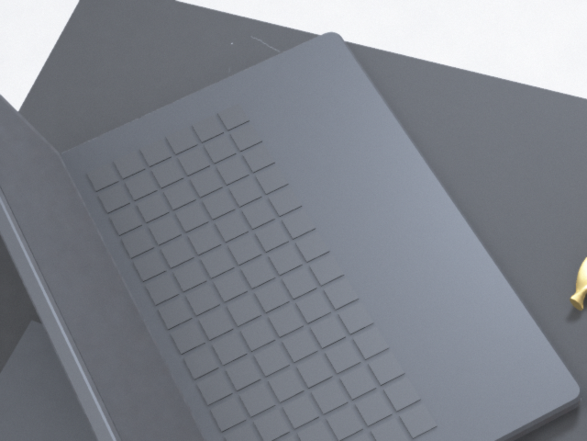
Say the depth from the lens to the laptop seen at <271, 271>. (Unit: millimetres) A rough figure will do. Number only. 885
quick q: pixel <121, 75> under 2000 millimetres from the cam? yes
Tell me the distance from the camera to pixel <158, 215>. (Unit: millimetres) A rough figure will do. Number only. 911
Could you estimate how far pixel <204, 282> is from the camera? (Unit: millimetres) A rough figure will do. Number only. 885
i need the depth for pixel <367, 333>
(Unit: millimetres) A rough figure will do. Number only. 857
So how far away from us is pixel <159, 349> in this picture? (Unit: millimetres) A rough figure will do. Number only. 860
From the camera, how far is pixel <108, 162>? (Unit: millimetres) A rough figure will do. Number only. 937
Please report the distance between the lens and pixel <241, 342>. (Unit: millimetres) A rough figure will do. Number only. 861
